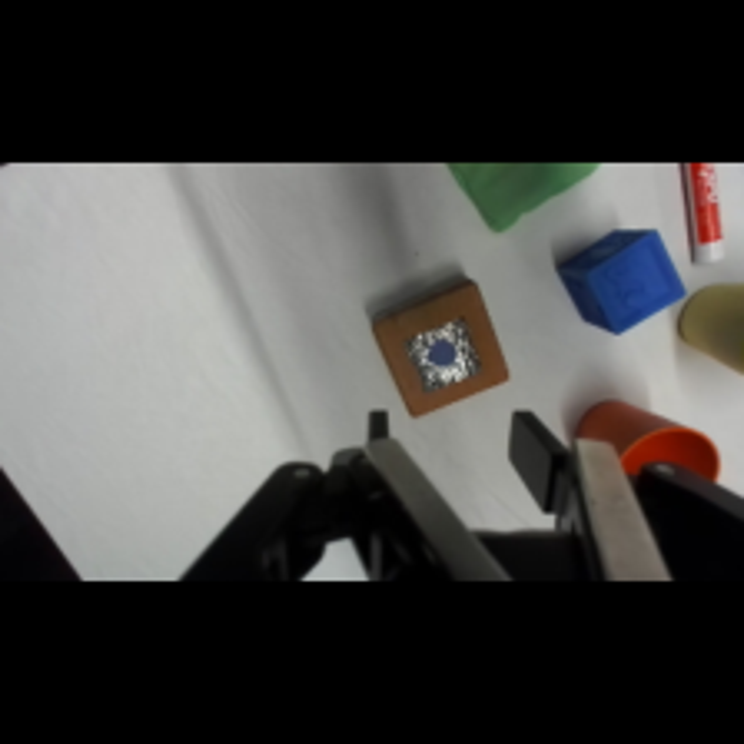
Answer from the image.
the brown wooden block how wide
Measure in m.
That'd be about 0.088 m.
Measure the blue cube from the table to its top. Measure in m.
It's 0.049 m tall.
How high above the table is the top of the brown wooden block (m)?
Its top is 0.038 m up.
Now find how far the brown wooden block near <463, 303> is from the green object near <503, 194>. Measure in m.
~0.095 m
